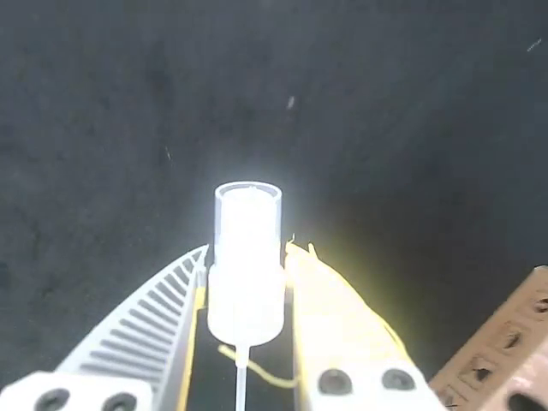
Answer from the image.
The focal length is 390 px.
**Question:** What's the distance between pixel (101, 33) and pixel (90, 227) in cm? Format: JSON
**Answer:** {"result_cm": 12.2}

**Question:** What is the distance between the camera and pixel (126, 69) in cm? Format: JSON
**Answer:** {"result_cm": 24.6}

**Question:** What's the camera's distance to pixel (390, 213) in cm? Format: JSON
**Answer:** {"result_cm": 26.9}

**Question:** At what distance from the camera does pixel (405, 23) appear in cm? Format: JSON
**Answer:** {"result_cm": 25.8}

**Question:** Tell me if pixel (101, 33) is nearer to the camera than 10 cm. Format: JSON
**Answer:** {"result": false}

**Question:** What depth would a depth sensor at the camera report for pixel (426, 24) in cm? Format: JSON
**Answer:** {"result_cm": 25.9}

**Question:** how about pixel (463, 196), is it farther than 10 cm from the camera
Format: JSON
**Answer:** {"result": true}

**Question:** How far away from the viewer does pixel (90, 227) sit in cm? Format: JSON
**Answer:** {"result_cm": 25.2}

